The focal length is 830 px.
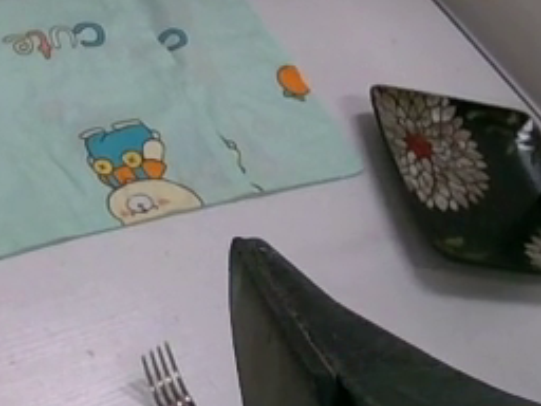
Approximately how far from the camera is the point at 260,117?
2.308ft

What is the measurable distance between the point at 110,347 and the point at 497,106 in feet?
1.541

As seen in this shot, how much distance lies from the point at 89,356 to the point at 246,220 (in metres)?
0.175

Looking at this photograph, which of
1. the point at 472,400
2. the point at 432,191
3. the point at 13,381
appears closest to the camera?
the point at 472,400

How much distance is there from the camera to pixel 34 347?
484 mm

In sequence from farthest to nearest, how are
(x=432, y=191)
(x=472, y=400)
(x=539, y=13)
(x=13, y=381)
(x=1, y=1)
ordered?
(x=539, y=13) > (x=432, y=191) > (x=1, y=1) > (x=13, y=381) > (x=472, y=400)

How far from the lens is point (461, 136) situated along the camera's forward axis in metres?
0.786

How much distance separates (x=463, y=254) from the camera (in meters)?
0.684

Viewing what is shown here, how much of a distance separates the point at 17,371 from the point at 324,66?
17.20 inches

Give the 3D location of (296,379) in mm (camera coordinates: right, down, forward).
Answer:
(3, 19, 92)

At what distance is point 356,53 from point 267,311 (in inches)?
29.05

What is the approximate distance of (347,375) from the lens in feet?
0.283

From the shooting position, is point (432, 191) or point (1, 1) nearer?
point (1, 1)

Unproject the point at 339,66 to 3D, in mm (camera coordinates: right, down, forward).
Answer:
(63, -130, 800)

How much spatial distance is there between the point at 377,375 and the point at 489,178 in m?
0.706

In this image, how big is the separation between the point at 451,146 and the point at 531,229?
0.097 metres

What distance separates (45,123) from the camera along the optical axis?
590 millimetres

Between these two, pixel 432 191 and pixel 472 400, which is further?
pixel 432 191

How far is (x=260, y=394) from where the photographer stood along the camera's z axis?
0.117m

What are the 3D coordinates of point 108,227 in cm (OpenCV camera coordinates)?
(-11.2, 1.7, 56.2)

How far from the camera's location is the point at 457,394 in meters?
0.082

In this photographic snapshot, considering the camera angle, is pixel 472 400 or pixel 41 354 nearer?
pixel 472 400

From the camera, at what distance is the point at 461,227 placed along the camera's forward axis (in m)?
0.711
